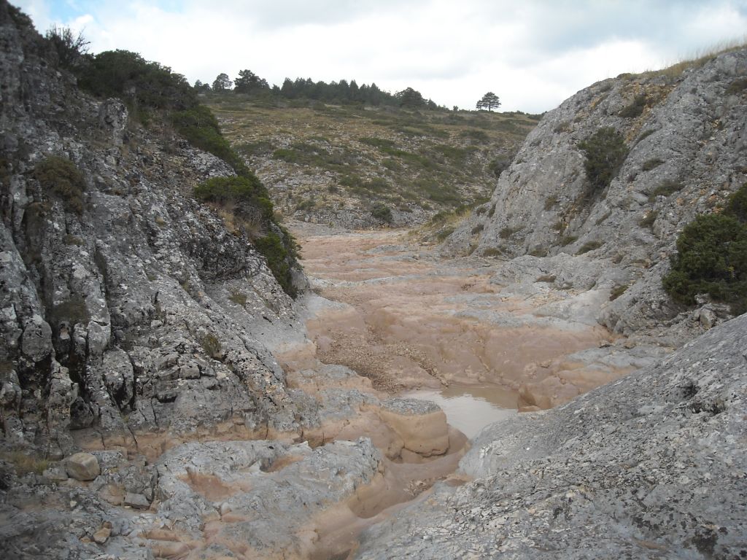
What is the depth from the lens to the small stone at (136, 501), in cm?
655.9
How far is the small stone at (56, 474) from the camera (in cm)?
653.9
